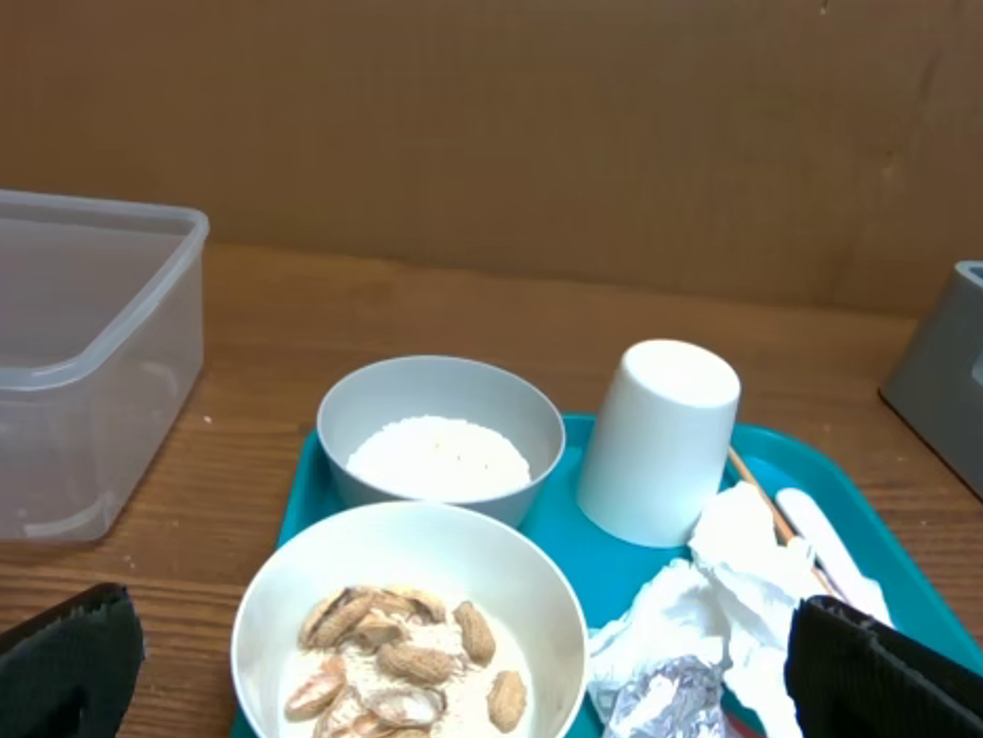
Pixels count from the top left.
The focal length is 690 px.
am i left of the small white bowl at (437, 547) no
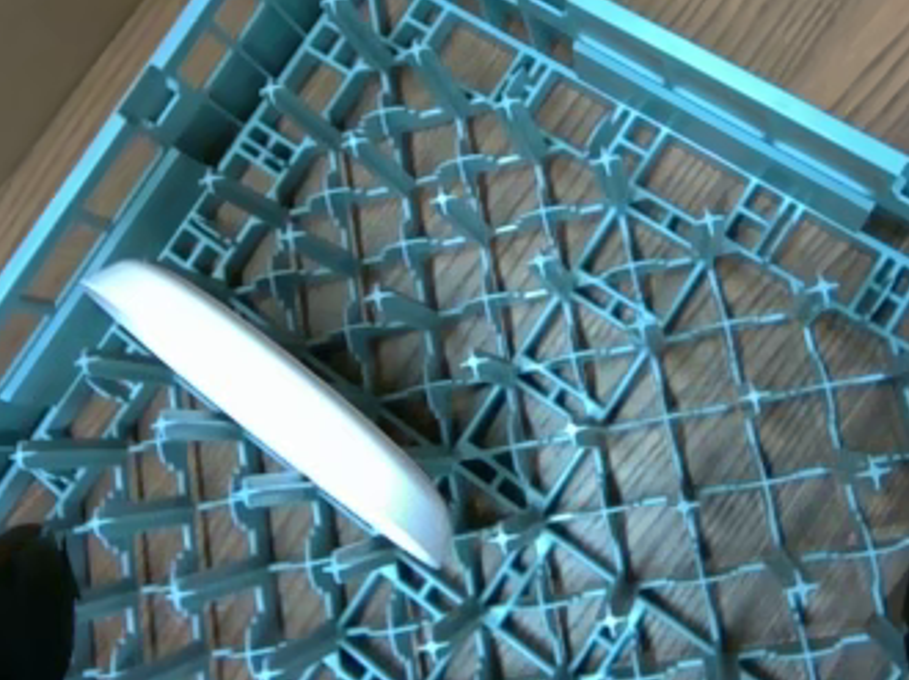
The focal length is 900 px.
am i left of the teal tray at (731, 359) yes
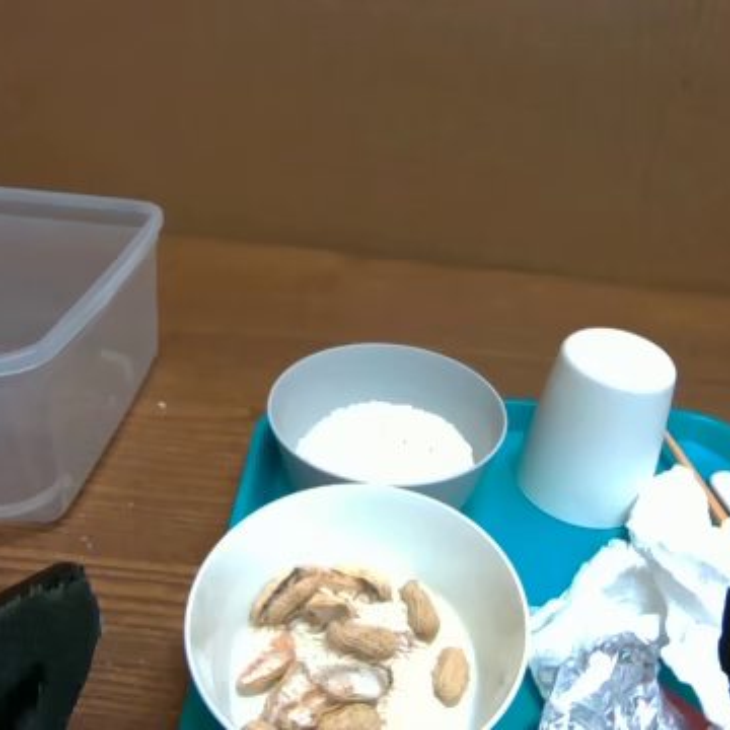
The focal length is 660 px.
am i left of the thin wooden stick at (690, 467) yes
